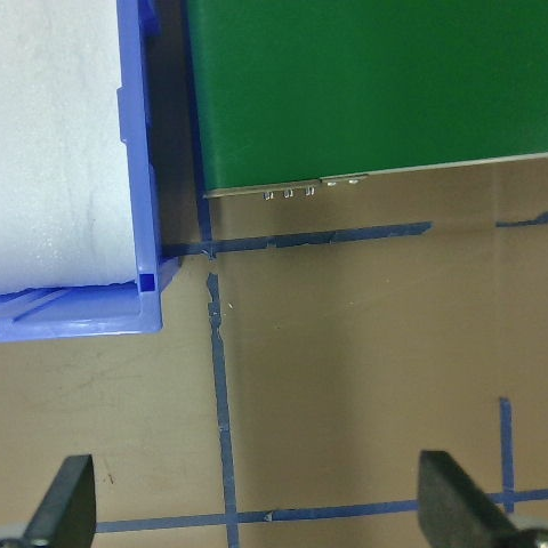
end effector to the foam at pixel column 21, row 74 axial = 0.258 m
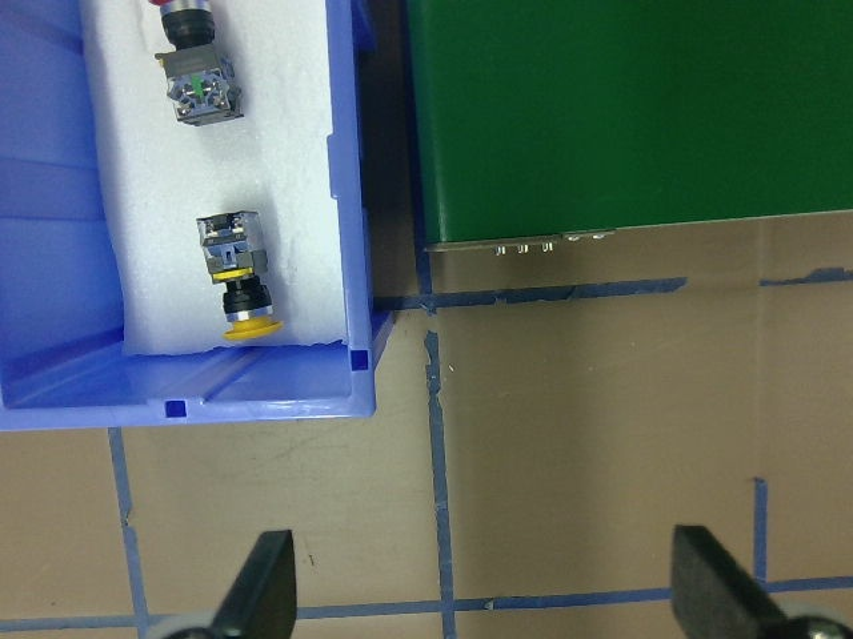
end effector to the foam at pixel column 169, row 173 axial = 0.255 m
